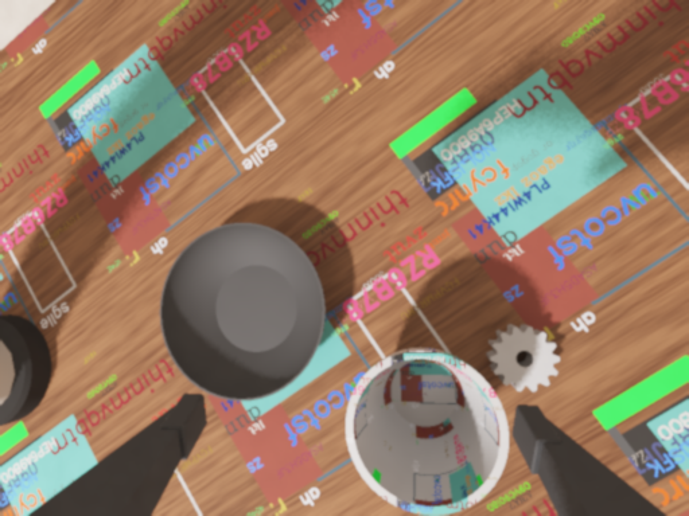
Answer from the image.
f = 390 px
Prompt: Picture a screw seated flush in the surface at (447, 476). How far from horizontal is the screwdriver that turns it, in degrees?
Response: 9

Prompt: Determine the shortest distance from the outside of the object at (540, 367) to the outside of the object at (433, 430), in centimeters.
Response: 1.7

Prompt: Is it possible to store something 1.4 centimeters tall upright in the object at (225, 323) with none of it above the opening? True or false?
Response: True.

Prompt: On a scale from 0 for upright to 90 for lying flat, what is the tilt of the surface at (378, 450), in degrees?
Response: 9

